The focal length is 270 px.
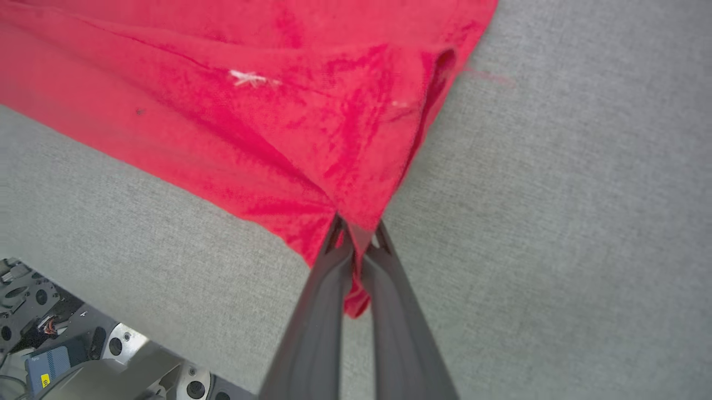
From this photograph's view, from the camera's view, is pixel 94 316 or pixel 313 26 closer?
pixel 313 26

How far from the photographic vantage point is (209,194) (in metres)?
0.157

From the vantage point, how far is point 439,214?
0.143m

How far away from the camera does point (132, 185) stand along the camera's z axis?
0.165 meters

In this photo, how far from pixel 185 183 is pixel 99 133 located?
6.8cm

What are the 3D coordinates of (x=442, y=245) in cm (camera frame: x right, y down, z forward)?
(4.7, 2.5, 14.3)

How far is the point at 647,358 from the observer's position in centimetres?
13.4

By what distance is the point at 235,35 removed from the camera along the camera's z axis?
153 mm

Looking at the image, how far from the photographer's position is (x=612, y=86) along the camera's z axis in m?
0.135

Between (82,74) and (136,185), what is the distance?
0.263 feet

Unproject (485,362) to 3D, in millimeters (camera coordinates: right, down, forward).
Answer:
(72, 90, 145)

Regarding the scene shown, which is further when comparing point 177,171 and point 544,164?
point 177,171

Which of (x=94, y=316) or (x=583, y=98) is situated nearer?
(x=583, y=98)

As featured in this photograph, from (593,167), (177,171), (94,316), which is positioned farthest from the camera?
(94,316)

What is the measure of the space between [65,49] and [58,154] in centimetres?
6.9

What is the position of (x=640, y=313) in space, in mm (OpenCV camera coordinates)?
(151, 61, 134)

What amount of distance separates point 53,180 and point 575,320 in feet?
1.084

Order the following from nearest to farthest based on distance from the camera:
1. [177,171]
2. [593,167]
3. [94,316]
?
[593,167] → [177,171] → [94,316]

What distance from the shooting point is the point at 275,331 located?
0.160 meters

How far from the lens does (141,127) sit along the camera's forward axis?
6.19 inches

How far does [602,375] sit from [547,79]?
0.527ft

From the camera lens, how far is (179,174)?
15.9cm

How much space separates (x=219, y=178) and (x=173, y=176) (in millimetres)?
30
